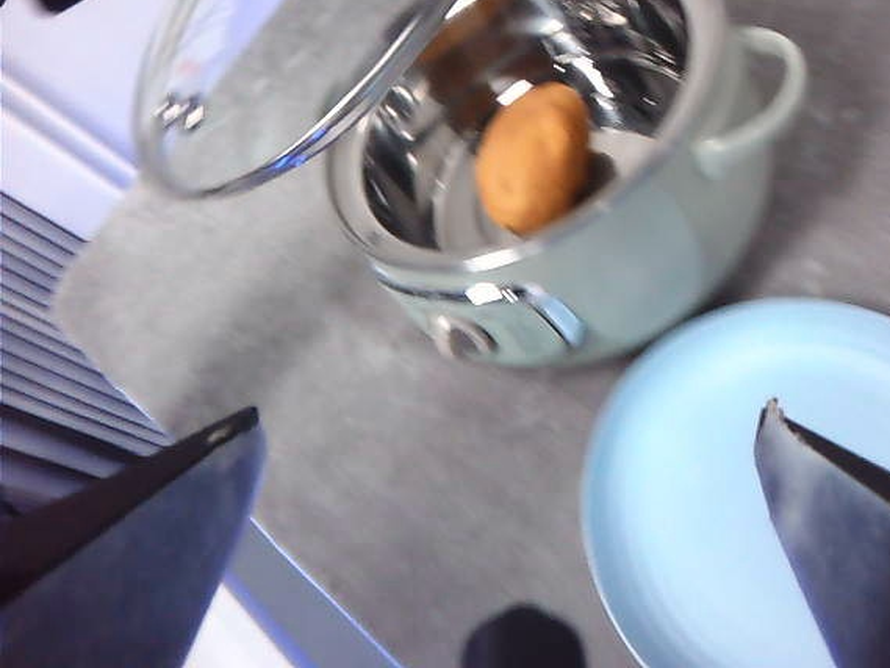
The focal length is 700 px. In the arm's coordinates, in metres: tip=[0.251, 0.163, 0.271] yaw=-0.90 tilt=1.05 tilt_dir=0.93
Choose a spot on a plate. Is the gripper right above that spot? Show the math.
Plate: pixel (737, 465)
Going straight down, the gripper lands at: (731, 648)
Offset right in the picture ≈ 0.019 m
Offset up in the picture ≈ 0.082 m
Picture right, in the arm's axes = (cos(yaw), sin(yaw)) = (cos(-0.90), sin(-0.90)) = (0.622, -0.783)
Picture up, in the arm's axes = (-sin(yaw), cos(yaw)) = (0.783, 0.622)
Move = offset right × picture right + offset up × picture up = 0.019 × (0.622, -0.783) + 0.082 × (0.783, 0.622) = (0.076, 0.036) m
Goal = tip + move = (0.251, 0.163) + (0.076, 0.036) = (0.327, 0.199) m
Length of the move = √(0.076² + 0.036²) = 0.084 m
Lined up (within 0.02 m)? 0.084 ≥ 0.02, so no
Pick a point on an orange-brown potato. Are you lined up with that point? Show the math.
Orange-brown potato: pixel (532, 155)
Going straight down, the gripper lands at: (731, 648)
Offset right in the picture ≈ -0.051 m
Offset up in the picture ≈ 0.235 m
Picture right, in the arm's axes = (cos(yaw), sin(yaw)) = (cos(-0.90), sin(-0.90)) = (0.622, -0.783)
Picture up, in the arm's axes = (-sin(yaw), cos(yaw)) = (0.783, 0.622)
Move = offset right × picture right + offset up × picture up = -0.051 × (0.622, -0.783) + 0.235 × (0.783, 0.622) = (0.152, 0.186) m
Goal = tip + move = (0.251, 0.163) + (0.152, 0.186) = (0.403, 0.349) m
Length of the move = √(0.152² + 0.186²) = 0.240 m
Lined up (within 0.02 m)? 0.240 ≥ 0.02, so no
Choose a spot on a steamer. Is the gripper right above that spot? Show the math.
Steamer: pixel (626, 255)
Going straight down, the gripper lands at: (731, 648)
Offset right in the picture ≈ -0.005 m
Offset up in the picture ≈ 0.152 m
Picture right, in the arm's axes = (cos(yaw), sin(yaw)) = (cos(-0.90), sin(-0.90)) = (0.622, -0.783)
Picture up, in the arm's axes = (-sin(yaw), cos(yaw)) = (0.783, 0.622)
Move = offset right × picture right + offset up × picture up = -0.005 × (0.622, -0.783) + 0.152 × (0.783, 0.622) = (0.116, 0.098) m
Goal = tip + move = (0.251, 0.163) + (0.116, 0.098) = (0.367, 0.261) m
Length of the move = √(0.116² + 0.098²) = 0.152 m
Lined up (within 0.02 m)? 0.152 ≥ 0.02, so no
